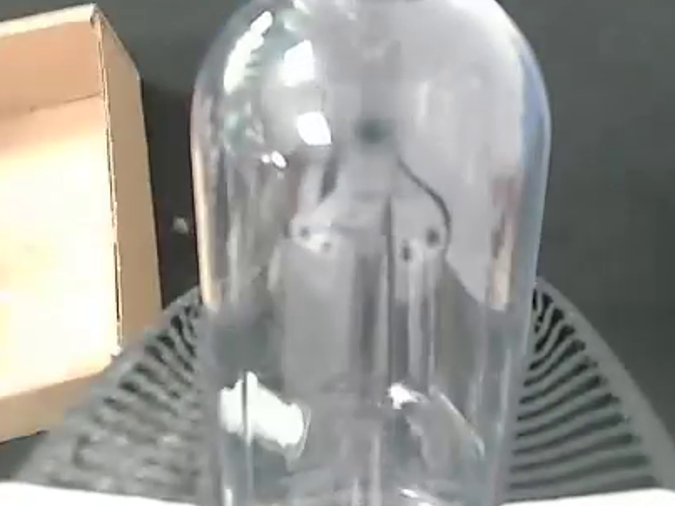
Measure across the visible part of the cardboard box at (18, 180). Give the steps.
Physical size ≈ 15.9 cm
Opposite edges: (18, 20), (18, 435)
Size in the image = 435 − 20 = 415 px
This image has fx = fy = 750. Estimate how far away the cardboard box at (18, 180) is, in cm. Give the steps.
Distance from the camera = focal length × physical size ÷ size in the image = 750 × 15.9 ÷ 415 = 28.7 cm
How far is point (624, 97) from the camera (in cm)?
31.3
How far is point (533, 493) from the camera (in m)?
0.107
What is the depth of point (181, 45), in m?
0.350
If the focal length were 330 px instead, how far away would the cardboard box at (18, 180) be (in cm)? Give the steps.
Distance from the camera = focal length × physical size ÷ size in the image = 330 × 15.9 ÷ 415 = 12.6 cm
